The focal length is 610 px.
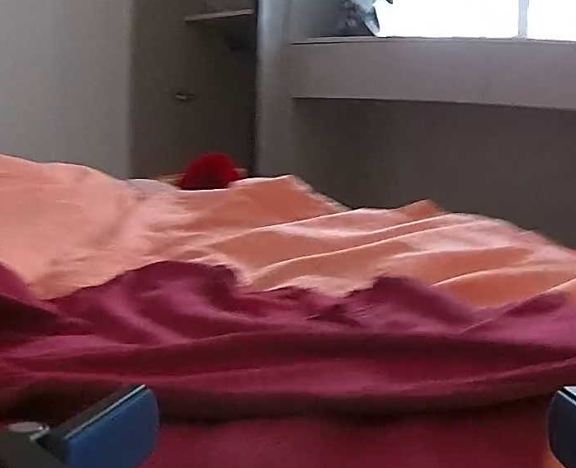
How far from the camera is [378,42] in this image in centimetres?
187.0

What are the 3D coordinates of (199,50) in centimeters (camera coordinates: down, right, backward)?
(-72.7, -36.3, -236.1)

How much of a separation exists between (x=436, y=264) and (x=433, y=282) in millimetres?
34

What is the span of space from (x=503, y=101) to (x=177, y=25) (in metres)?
1.270

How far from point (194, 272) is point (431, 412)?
1.131 feet

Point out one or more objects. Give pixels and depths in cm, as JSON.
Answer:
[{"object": "rumpled orange sheet", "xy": [265, 233], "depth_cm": 66.0}]

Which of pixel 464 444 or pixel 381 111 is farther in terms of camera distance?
pixel 381 111

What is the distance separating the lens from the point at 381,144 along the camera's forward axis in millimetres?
2334

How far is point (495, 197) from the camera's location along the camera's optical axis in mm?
2162

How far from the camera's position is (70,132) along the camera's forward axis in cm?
197.1

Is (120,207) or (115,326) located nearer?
(115,326)

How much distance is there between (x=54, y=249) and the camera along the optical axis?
0.719 metres

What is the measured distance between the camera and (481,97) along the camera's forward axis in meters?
1.727

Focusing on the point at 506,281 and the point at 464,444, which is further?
the point at 506,281

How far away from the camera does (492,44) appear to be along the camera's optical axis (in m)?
1.676

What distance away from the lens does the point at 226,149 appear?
256.2 cm

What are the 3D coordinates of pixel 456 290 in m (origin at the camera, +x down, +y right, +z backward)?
(0.047, 0.142, -0.505)

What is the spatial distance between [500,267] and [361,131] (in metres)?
1.865
